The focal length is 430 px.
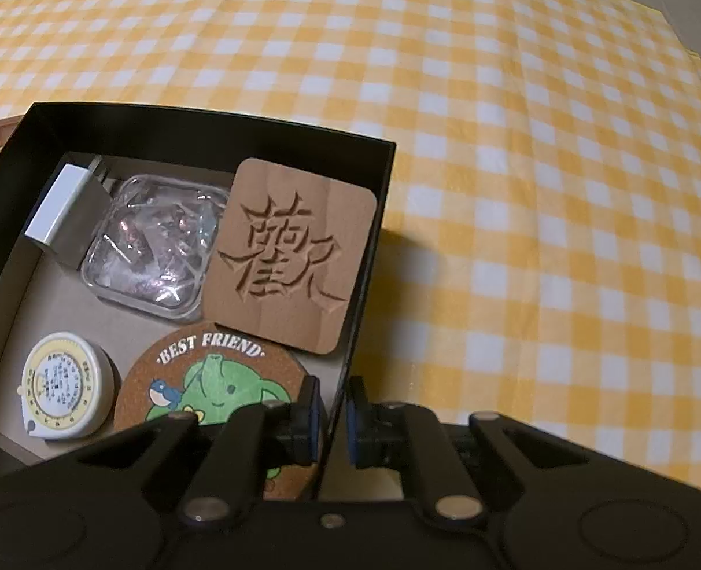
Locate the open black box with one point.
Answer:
[374,271]

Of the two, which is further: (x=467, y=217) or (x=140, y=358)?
(x=467, y=217)

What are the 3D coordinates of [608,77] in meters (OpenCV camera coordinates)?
(0.225, -0.177, 0.291)

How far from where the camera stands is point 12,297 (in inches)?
7.40

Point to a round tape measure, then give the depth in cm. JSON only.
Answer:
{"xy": [60, 386], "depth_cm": 16.5}

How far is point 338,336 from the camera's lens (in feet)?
0.602

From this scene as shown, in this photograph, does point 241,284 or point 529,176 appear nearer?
point 241,284

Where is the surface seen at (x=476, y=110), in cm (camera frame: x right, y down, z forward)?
(8.4, -11.4, 25.8)

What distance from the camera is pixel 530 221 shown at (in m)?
0.229

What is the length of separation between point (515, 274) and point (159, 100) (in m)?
0.254

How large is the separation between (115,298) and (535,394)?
0.704 feet

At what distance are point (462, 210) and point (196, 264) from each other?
0.469ft

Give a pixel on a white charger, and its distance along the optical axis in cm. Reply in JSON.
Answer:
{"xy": [60, 212], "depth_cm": 18.0}

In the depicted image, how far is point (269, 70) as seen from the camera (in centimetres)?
26.8

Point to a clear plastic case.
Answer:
[152,241]

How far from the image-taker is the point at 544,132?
25.7 cm

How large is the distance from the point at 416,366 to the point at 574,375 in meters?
0.085

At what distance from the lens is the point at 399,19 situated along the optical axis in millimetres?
293

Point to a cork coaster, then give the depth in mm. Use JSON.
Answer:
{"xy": [210, 374], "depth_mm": 183}

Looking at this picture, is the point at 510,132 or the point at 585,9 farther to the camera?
the point at 585,9

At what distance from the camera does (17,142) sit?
166 millimetres

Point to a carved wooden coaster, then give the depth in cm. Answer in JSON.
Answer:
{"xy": [289, 253], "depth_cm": 18.2}

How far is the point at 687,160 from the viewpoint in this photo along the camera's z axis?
0.860 ft
